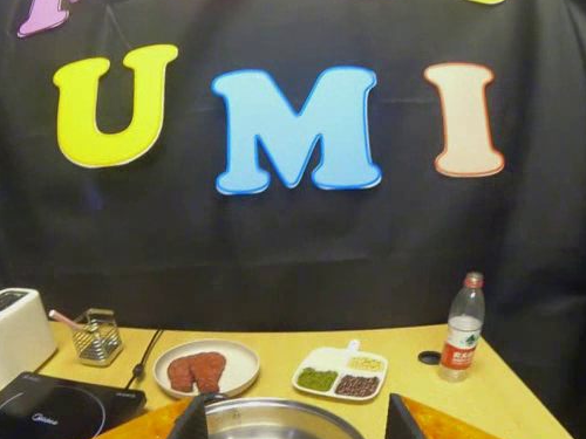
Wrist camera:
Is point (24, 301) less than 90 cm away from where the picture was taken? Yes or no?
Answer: Yes
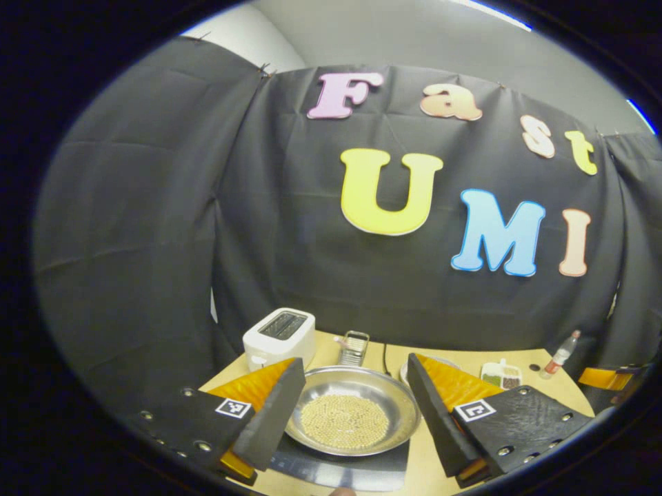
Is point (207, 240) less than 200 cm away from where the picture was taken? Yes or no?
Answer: Yes
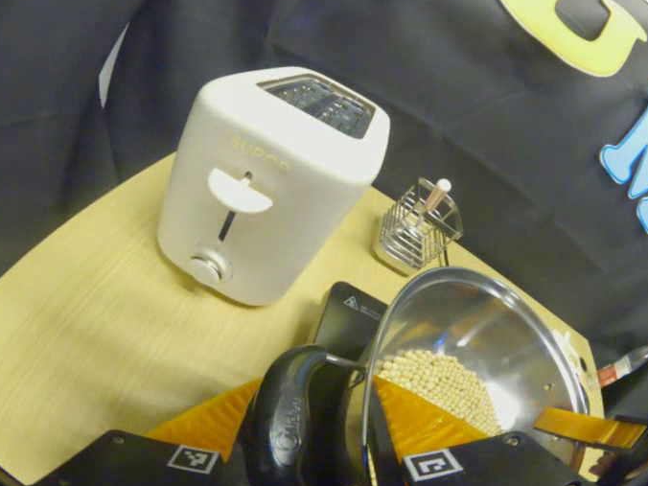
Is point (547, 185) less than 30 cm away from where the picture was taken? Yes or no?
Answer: No
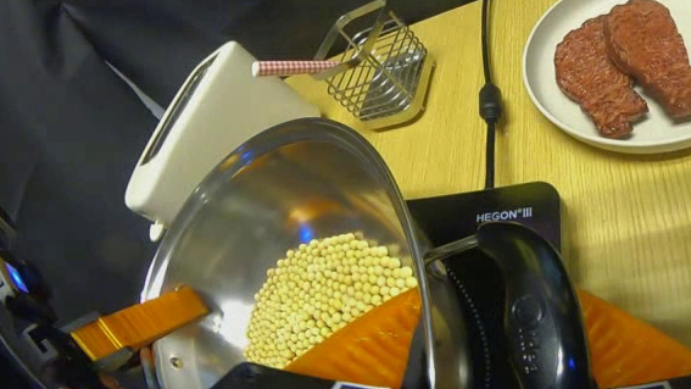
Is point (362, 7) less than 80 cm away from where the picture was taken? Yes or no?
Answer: Yes
